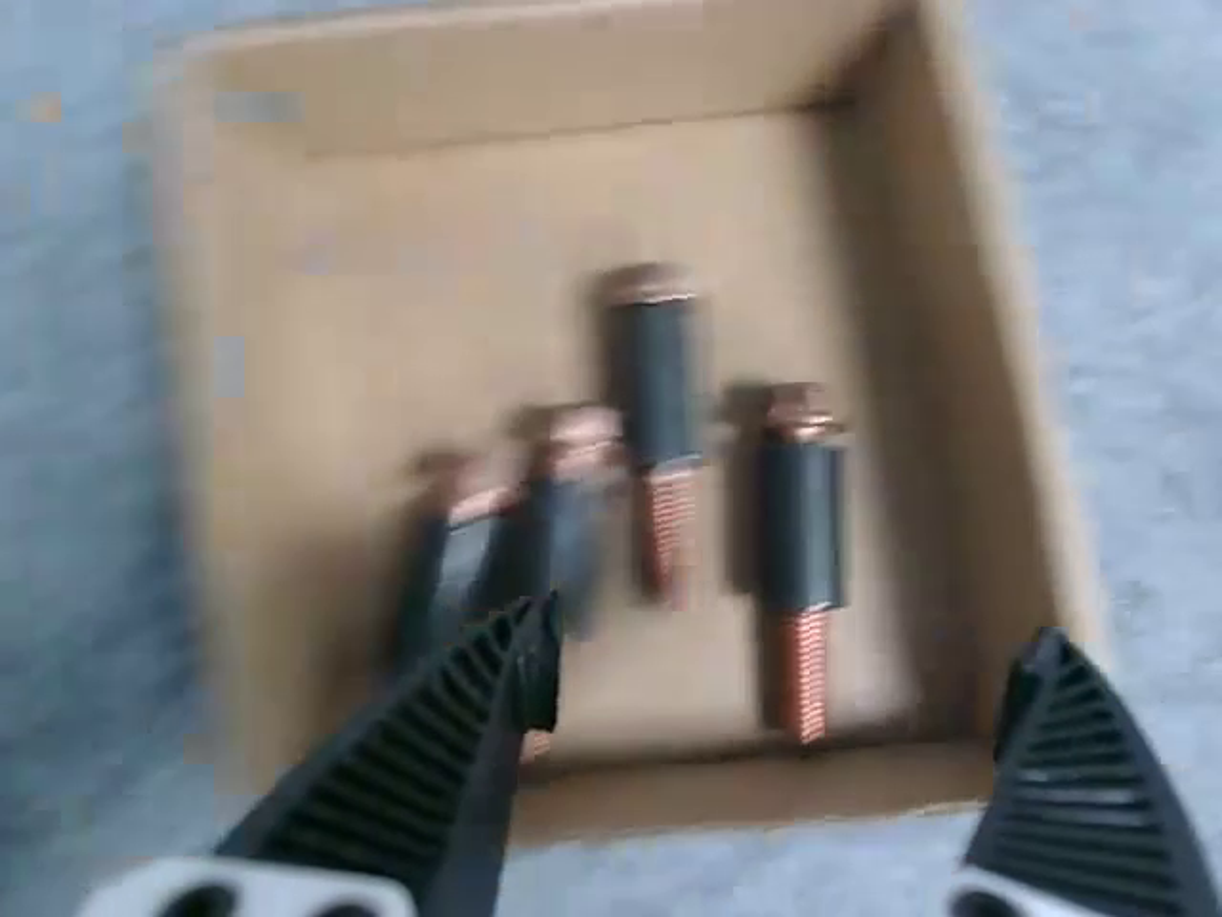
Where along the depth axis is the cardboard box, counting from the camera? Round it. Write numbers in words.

Twenty-one centimetres.

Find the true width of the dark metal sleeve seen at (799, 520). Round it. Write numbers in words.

Two centimetres.

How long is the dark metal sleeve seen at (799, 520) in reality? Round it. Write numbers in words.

Four centimetres.

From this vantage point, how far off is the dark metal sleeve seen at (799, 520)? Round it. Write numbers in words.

Nineteen centimetres.

